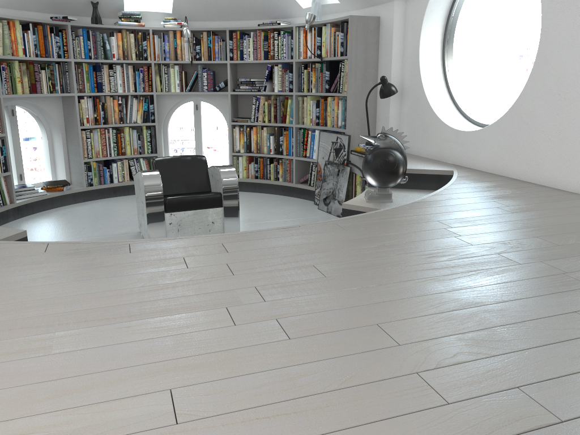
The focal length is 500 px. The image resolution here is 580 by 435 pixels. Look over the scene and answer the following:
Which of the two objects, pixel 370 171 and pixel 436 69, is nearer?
pixel 370 171

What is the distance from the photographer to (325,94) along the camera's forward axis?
5612mm

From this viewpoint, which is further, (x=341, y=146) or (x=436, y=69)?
(x=341, y=146)

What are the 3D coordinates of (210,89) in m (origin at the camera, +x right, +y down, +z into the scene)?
(-1.00, -1.43, 6.36)

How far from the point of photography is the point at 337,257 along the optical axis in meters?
2.07

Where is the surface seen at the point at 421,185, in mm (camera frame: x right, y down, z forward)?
(1101, -142, 4196)

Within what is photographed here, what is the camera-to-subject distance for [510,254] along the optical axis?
2098mm

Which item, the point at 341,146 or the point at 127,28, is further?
the point at 127,28

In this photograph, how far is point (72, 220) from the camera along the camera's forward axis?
5.26 metres

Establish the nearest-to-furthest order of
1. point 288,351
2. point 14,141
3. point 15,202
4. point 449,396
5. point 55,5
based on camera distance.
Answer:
point 449,396 < point 288,351 < point 15,202 < point 55,5 < point 14,141

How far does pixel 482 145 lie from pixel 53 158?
16.3 ft

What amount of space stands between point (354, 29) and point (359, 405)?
4.58m

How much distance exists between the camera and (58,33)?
18.3 ft

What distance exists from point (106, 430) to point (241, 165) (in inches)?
221

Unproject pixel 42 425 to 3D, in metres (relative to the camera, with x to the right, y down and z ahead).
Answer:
(-0.52, 0.47, 1.05)

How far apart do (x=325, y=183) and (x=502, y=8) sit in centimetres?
2861

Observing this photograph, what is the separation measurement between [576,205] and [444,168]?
4.49 ft

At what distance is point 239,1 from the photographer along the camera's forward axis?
6.11 metres

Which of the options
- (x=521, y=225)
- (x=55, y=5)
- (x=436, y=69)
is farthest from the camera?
(x=55, y=5)

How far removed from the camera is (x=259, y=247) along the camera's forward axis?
2.19 metres

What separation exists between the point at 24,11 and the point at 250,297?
17.5 ft

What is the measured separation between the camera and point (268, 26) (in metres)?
5.98

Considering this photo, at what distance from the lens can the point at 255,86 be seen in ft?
20.5
